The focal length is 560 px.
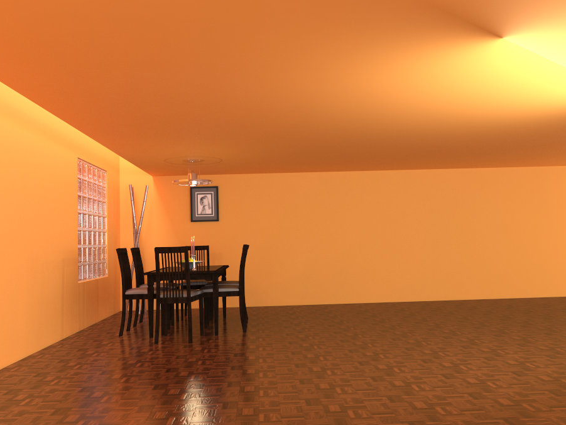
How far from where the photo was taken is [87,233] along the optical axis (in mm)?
5822

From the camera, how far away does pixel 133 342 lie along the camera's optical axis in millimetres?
4733

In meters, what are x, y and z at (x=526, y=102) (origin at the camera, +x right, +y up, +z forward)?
(1.66, 0.75, 3.81)

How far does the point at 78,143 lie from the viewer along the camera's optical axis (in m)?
5.57

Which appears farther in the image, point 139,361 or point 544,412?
point 139,361

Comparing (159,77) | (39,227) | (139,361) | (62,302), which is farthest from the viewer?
(62,302)

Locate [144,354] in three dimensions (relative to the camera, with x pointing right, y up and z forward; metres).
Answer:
(-1.04, -1.07, 4.20)

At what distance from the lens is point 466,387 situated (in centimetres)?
304

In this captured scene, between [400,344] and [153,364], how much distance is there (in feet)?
6.12

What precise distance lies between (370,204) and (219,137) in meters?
3.11

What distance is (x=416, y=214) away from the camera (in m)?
7.32

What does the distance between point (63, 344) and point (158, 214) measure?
2.70 meters

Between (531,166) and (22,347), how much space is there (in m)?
6.38

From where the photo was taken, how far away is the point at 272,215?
7241 mm

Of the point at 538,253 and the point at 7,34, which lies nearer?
the point at 7,34

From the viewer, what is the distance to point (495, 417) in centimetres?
252

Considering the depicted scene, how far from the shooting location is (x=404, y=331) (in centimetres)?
495

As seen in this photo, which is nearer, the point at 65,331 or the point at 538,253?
the point at 65,331

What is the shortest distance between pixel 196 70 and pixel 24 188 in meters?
2.13

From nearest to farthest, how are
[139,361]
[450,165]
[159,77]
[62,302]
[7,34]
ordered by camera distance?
1. [7,34]
2. [159,77]
3. [139,361]
4. [62,302]
5. [450,165]

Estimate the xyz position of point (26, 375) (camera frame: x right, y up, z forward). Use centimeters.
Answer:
(-166, -105, 359)

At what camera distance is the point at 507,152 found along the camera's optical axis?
608 cm

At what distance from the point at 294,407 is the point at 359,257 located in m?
4.62
